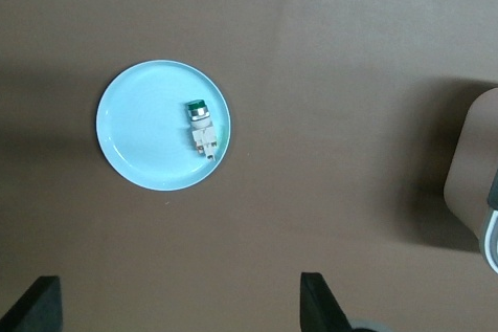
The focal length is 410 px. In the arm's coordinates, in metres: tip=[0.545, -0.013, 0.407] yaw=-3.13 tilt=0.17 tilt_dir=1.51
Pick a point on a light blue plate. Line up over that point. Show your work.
Light blue plate: pixel (143, 128)
Spot straight below the gripper: (203, 102)
Gap right in the image ≈ -0.085 m
Gap up in the image ≈ -0.038 m
Image right, in the arm's axes = (cos(yaw), sin(yaw)) = (cos(-3.13), sin(-3.13)) = (-1.000, -0.012)
Image up, in the arm's axes = (-sin(yaw), cos(yaw)) = (0.012, -1.000)
Move = gap right · image right + gap up · image up = -0.085 · (-1.000, -0.012) + (-0.038) · (0.012, -1.000) = (0.085, 0.039) m
New position = tip + move = (0.545, -0.013) + (0.085, 0.039) = (0.630, 0.026) m
Length of the move = √(0.085² + 0.039²) = 0.094 m
Lined up before moving (within 0.02 m)? 0.094 ≥ 0.02, so no
